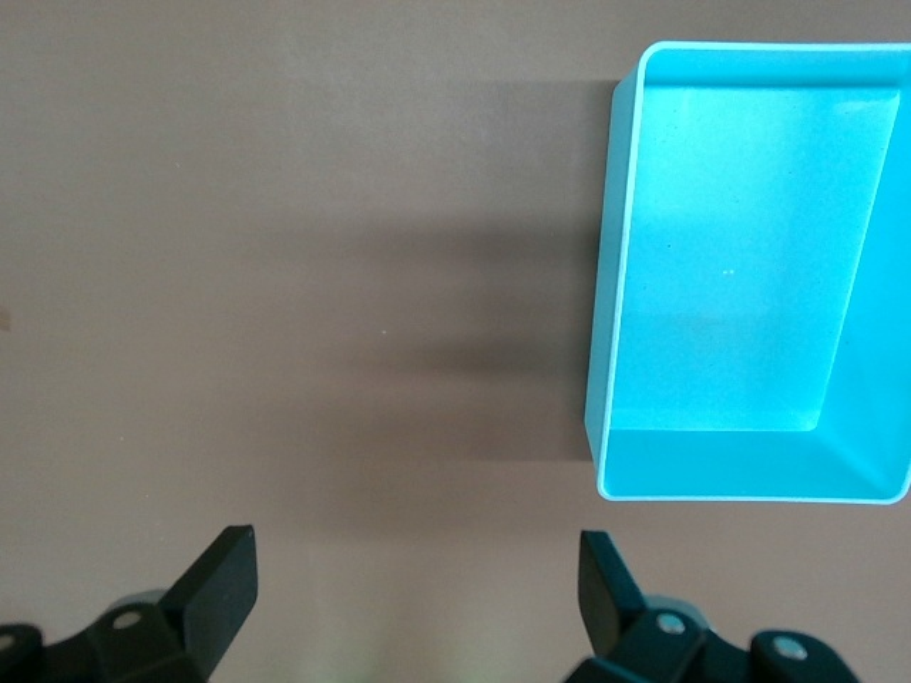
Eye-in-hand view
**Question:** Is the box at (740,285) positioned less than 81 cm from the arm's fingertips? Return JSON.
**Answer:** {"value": true}

